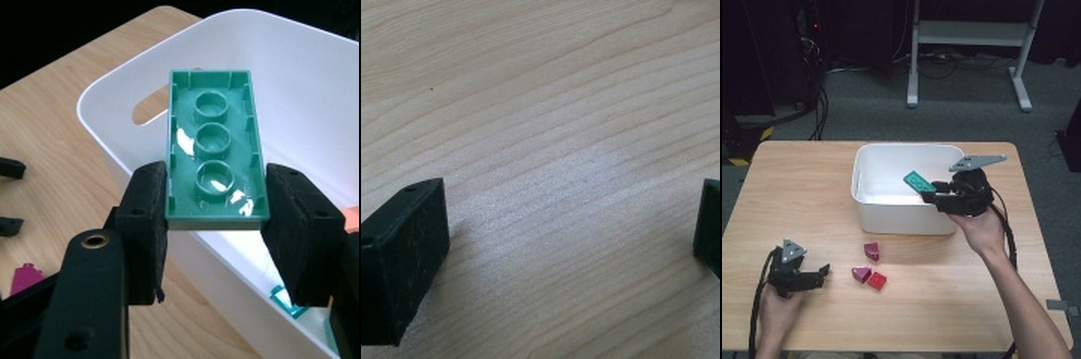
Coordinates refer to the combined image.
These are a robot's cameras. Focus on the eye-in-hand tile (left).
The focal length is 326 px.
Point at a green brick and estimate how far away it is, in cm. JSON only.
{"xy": [214, 159], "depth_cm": 11.2}
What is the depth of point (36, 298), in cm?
6.5
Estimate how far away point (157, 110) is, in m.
0.44
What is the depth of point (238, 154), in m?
0.12
